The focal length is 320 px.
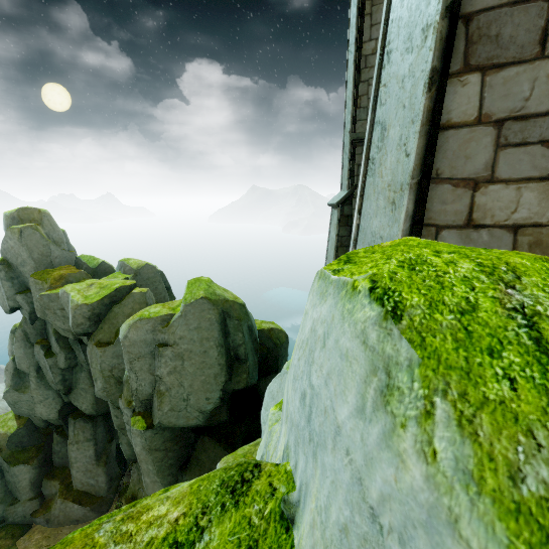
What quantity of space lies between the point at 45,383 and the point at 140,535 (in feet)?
80.4

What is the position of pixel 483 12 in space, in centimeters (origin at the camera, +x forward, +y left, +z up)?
(232, -143, 178)

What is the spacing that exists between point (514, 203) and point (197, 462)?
546 inches

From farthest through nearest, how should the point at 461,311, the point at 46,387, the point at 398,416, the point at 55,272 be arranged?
the point at 46,387 > the point at 55,272 > the point at 461,311 > the point at 398,416

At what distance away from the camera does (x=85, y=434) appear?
2095 cm

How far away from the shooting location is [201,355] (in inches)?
474

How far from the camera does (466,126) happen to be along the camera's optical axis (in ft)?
8.04

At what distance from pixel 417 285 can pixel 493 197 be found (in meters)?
2.05

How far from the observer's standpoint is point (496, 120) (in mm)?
2359

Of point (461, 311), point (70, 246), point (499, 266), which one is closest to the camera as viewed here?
point (461, 311)

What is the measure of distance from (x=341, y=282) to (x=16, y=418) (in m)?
29.3

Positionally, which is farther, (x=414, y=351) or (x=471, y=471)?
(x=414, y=351)

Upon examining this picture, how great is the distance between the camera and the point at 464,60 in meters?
2.41

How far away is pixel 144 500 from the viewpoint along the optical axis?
97.7 inches

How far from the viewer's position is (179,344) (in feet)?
39.2

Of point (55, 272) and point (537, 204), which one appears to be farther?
point (55, 272)

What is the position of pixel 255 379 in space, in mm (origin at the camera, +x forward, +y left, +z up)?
(13402, 811, -4490)

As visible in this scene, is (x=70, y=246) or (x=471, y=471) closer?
(x=471, y=471)

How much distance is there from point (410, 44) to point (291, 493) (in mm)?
3165

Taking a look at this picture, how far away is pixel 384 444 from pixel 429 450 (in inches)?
4.5

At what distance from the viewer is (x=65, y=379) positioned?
1943 centimetres

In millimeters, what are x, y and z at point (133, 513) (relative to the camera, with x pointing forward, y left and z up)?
(1378, 631, -1073)

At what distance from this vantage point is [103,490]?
2112 cm
